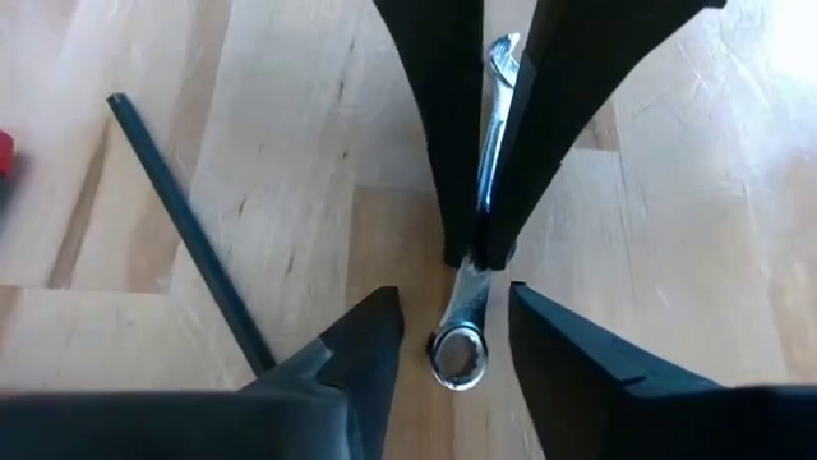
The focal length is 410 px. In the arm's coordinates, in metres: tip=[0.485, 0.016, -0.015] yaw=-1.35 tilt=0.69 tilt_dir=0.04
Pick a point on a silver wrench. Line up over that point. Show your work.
Silver wrench: at (457, 346)
Going straight down, the gripper lands at: (456, 300)
Offset right in the image: about -0.002 m
Offset up in the image: about -0.012 m
Image right, in the arm's axes = (cos(yaw), sin(yaw)) = (cos(-1.35), sin(-1.35)) = (0.219, -0.976)
Image up, in the arm's axes = (-sin(yaw), cos(yaw)) = (0.976, 0.219)
Move = offset right * image right + offset up * image up = -0.002 * (0.219, -0.976) + (-0.012) * (0.976, 0.219) = (-0.012, -0.001) m
Goal = tip + move = (0.485, 0.016) + (-0.012, -0.001) = (0.473, 0.015) m
Length of the move = sqrt((-0.012)^2 + (-0.001)^2) = 0.012 m
Lined up to begin with (within 0.02 m)? 0.012 < 0.02, so yes
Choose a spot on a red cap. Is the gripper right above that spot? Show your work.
Red cap: at (9, 152)
Going straight down, the gripper lands at: (456, 300)
Offset right in the image: about -0.107 m
Offset up in the image: about 0.030 m
Image right, in the arm's axes = (cos(yaw), sin(yaw)) = (cos(-1.35), sin(-1.35)) = (0.219, -0.976)
Image up, in the arm's axes = (-sin(yaw), cos(yaw)) = (0.976, 0.219)
Move = offset right * image right + offset up * image up = -0.107 * (0.219, -0.976) + 0.030 * (0.976, 0.219) = (0.006, 0.111) m
Goal = tip + move = (0.485, 0.016) + (0.006, 0.111) = (0.491, 0.127) m
Length of the move = sqrt(0.006^2 + 0.111^2) = 0.111 m
Lined up (within 0.02 m)? 0.111 >= 0.02, so no
